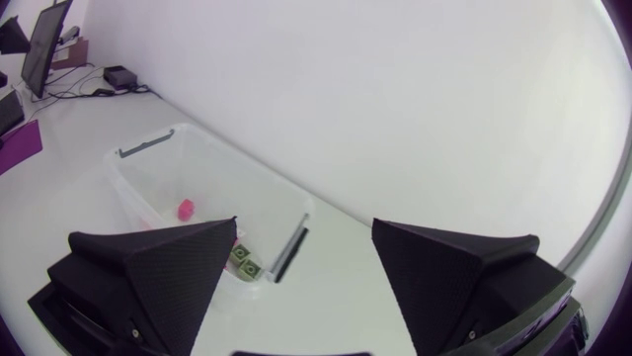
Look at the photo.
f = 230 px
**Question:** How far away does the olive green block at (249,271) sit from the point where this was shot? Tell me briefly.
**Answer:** Looks like 34.6 cm.

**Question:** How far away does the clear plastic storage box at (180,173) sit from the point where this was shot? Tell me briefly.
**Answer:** It's roughly 40.0 cm from the lens.

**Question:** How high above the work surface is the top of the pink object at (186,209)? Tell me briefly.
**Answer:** Its top is 3.2 cm up.

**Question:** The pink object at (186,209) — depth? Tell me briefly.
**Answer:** Close to 38.9 cm.

